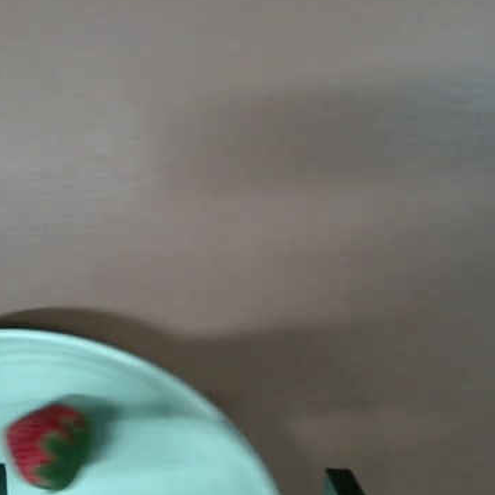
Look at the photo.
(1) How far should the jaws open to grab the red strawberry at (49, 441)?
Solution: That'd be about 2.8 centimeters.
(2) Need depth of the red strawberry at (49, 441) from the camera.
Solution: That's 18.9 centimeters.
